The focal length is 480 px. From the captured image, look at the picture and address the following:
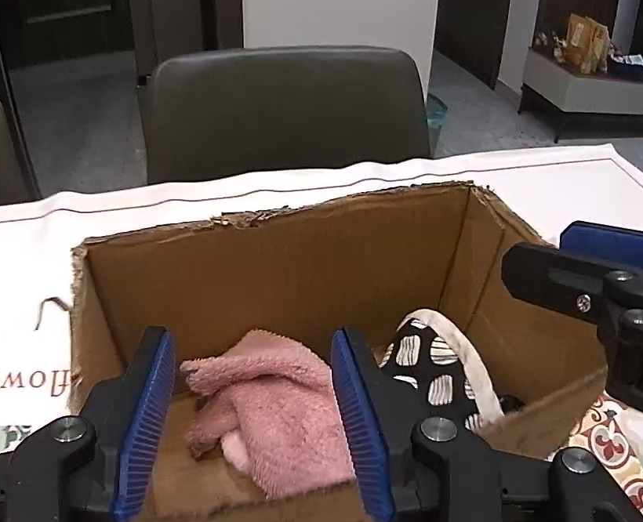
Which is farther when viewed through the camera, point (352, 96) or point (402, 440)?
point (352, 96)

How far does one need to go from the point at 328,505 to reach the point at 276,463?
75 mm

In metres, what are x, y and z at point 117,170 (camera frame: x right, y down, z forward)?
(-0.836, -0.367, 1.831)

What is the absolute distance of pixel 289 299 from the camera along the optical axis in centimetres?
28.8

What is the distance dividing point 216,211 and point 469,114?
2.277 meters

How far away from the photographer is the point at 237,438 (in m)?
0.255

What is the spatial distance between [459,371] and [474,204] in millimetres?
101

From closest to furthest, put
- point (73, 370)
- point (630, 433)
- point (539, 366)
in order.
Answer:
1. point (73, 370)
2. point (539, 366)
3. point (630, 433)

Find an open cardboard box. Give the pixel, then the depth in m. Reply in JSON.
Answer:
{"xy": [282, 226], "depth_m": 0.252}

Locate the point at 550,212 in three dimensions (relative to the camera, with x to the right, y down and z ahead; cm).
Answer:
(27.7, -5.1, 53.0)

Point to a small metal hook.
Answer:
[54, 299]

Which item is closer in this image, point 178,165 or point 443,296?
point 443,296

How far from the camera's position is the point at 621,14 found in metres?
2.252

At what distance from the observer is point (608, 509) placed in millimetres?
63

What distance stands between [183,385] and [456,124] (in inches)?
91.58

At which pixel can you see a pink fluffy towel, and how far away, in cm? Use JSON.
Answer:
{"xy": [267, 414], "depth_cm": 24.1}

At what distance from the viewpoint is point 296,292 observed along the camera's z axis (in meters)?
0.287

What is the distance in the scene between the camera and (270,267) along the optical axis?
0.267 metres

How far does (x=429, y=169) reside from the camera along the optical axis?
0.580 m

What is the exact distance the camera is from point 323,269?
0.924 feet
